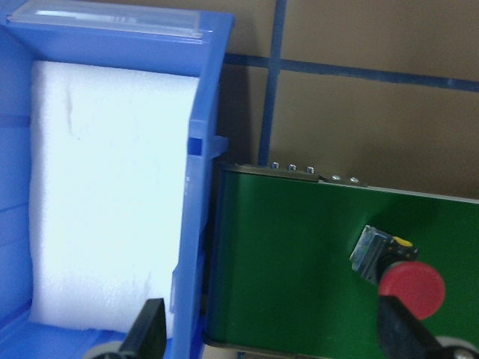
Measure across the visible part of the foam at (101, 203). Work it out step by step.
True span ≈ 25.2 cm
Opposite edges: (89, 328), (116, 69)
Span in pixels = √((116 - 89)² + (328 - 69)²) = 260 px
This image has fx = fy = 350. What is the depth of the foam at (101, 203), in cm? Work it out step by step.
Depth = focal length × true span / span in pixels = 350 × 25.2 / 260 = 33.9 cm
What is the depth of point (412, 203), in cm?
27.4
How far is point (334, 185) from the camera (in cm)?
27.4
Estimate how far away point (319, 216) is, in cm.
27.8
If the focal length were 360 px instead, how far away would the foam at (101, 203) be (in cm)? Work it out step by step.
Depth = focal length × true span / span in pixels = 360 × 25.2 / 260 = 34.9 cm
